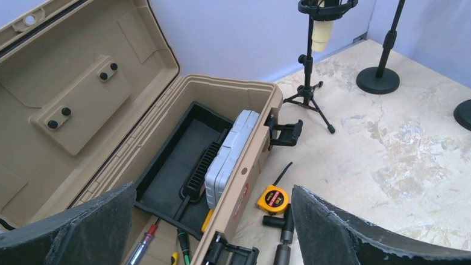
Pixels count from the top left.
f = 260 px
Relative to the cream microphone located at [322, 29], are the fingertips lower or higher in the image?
Lower
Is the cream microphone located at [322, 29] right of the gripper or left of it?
Right
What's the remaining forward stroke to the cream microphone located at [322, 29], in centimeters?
36.3 centimeters
